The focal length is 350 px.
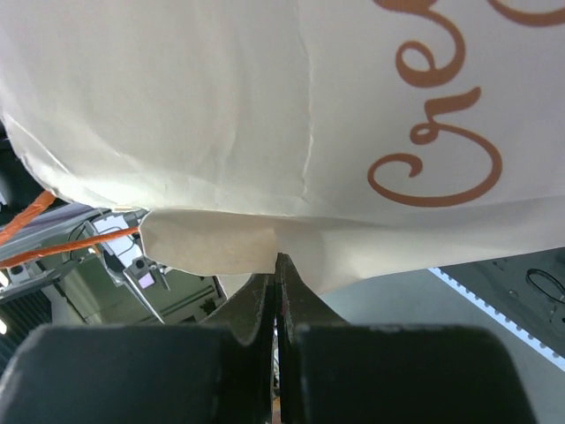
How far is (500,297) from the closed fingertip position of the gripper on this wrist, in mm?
283

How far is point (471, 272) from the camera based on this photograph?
34.8 centimetres

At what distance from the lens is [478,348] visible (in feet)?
0.106

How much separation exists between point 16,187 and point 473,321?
545 millimetres

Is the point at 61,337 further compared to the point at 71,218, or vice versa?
the point at 71,218

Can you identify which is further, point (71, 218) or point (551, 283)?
point (71, 218)

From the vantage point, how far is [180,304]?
483.2cm

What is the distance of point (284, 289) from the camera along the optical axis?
10.2cm

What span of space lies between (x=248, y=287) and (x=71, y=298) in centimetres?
463.8

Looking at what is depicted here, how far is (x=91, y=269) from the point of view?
4.012m

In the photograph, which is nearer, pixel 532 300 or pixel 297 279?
pixel 297 279

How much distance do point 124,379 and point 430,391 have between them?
27 millimetres

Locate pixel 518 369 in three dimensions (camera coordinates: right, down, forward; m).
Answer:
(0.241, 0.159, 0.346)

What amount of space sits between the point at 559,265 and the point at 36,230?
95.2 cm

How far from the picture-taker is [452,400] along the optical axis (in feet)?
0.096

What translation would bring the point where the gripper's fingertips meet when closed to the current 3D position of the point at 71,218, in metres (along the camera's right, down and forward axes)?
(-0.497, -0.007, 0.665)

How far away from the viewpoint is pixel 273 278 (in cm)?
11.4

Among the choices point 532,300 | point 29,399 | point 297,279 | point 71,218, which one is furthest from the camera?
point 71,218

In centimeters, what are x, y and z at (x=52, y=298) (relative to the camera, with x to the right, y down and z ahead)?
(-264.6, 98.8, 396.1)

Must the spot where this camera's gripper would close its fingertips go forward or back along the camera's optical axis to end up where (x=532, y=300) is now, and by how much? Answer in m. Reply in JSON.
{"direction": "forward", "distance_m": 0.149}

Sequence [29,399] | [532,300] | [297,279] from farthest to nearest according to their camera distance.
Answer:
[532,300] > [297,279] > [29,399]

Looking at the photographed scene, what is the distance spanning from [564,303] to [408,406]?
332 mm

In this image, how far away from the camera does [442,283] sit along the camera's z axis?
1.291 feet

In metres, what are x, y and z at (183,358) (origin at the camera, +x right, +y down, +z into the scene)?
(-0.009, 0.013, 0.032)

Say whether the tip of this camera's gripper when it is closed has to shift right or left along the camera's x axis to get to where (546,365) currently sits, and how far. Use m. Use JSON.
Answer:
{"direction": "right", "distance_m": 0.247}

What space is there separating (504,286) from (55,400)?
0.371 m

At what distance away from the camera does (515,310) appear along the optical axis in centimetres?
31.8
